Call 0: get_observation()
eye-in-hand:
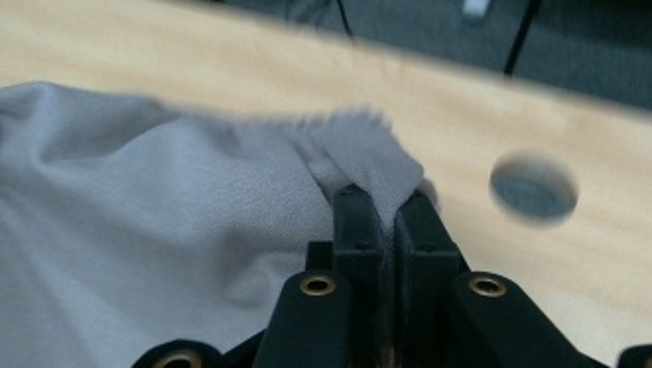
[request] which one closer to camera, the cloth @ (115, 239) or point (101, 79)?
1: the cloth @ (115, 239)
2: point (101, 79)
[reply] 1: the cloth @ (115, 239)
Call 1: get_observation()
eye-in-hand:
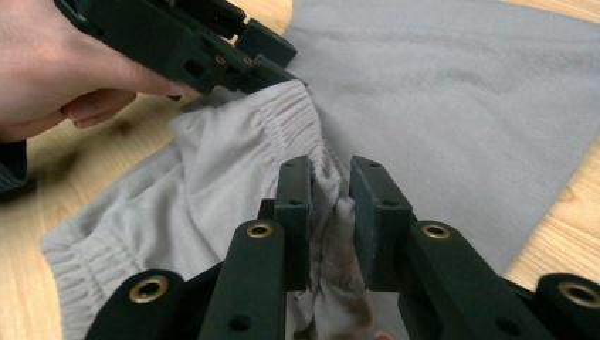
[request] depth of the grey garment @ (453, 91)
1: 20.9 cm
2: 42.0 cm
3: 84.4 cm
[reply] 1: 20.9 cm
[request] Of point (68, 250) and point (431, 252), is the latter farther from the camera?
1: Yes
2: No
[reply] 2: No
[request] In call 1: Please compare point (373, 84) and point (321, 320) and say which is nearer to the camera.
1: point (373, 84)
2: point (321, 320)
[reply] 2: point (321, 320)
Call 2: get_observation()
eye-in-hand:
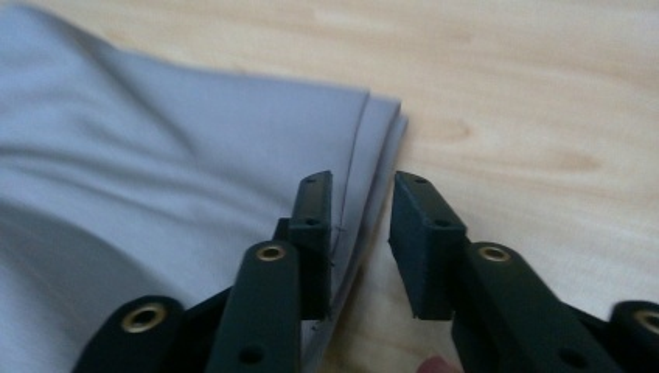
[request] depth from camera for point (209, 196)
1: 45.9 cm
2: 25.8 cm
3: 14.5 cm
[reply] 3: 14.5 cm
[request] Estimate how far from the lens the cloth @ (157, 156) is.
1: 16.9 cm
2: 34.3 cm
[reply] 1: 16.9 cm
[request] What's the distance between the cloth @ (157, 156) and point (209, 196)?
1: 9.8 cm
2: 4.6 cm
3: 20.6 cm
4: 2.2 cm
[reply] 2: 4.6 cm
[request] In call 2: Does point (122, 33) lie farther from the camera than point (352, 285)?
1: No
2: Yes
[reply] 2: Yes
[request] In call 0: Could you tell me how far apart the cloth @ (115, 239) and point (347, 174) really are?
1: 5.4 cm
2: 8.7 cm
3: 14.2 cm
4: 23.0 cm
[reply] 2: 8.7 cm
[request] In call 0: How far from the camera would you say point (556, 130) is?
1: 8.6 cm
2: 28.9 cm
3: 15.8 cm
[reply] 2: 28.9 cm
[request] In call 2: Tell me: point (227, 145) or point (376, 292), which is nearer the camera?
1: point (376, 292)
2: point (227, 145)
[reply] 1: point (376, 292)
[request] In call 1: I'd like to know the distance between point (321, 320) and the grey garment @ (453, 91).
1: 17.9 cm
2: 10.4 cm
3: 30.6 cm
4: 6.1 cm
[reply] 1: 17.9 cm
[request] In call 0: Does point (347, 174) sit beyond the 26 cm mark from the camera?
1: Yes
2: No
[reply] 2: No
